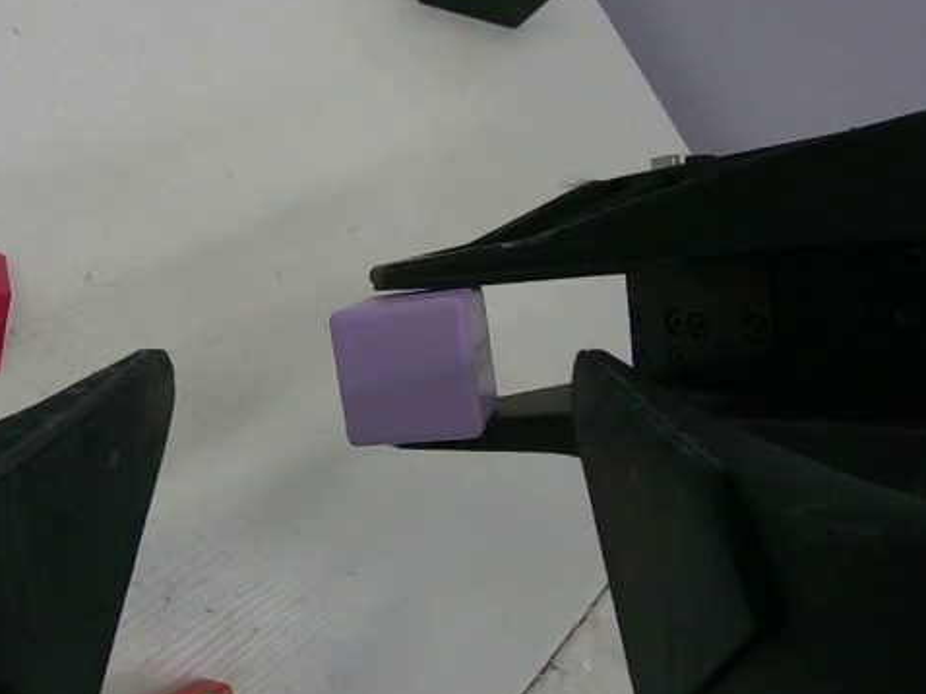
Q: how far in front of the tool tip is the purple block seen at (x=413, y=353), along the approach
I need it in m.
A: 0.015 m
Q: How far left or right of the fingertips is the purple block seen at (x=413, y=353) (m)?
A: right: 0.010 m
